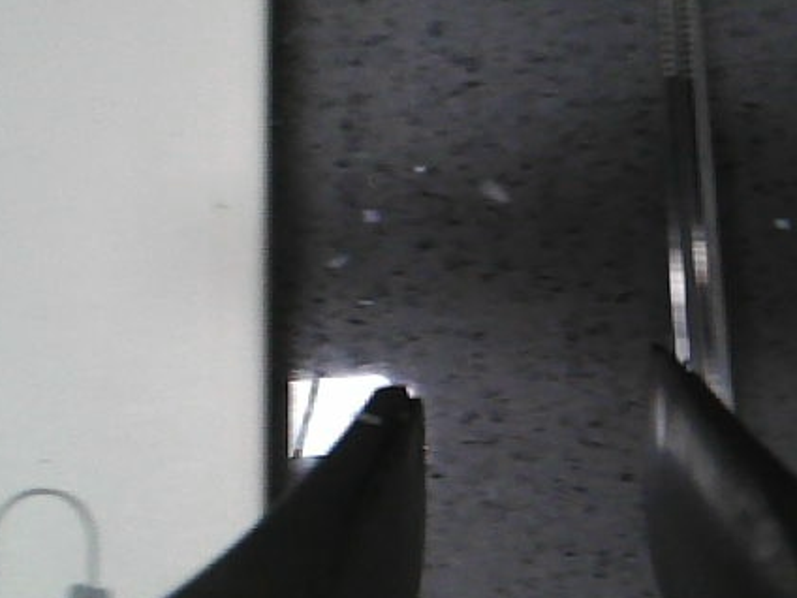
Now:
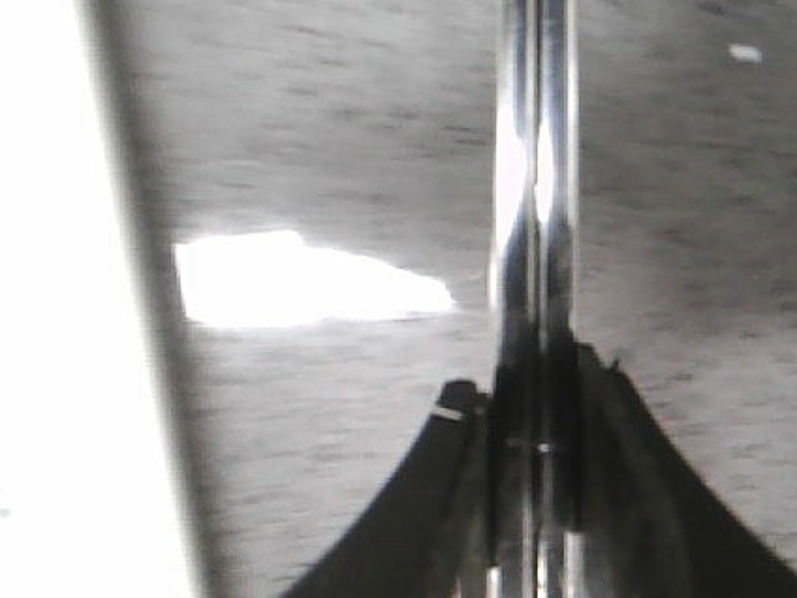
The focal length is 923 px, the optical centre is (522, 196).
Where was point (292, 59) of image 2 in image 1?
[423, 212]
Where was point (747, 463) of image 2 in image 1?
hidden
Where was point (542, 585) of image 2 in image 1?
moved
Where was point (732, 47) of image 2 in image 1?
[774, 220]
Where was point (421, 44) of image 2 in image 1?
[529, 204]
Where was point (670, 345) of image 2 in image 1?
hidden
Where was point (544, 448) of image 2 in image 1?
moved
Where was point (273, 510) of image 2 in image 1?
out of view
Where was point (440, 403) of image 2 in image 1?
on the gripper
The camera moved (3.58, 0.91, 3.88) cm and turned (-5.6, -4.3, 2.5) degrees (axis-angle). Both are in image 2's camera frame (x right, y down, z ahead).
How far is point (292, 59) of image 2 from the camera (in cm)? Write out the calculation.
In image 1: (423, 212)
Lens distortion: small
Without the rotation = (423, 212) rotated by (5.6, 4.3, -2.5) degrees = (491, 125)
Disparity in x = 491 - 292 = 199 px
Pixels from centre = 491 - 522 = -31 px
Depth = (focal length * move right - pixels from centre * move ahead) / disparity = (923 * 3.58 - (-31) * 3.88) / 199 = (3304.34 - (-120.28)) / 199 = 3424.62 / 199 = 17.2 cm
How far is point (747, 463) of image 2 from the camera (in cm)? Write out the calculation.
In image 1: hidden, so can't triangulate
Depth by eye: about 18.7 cm
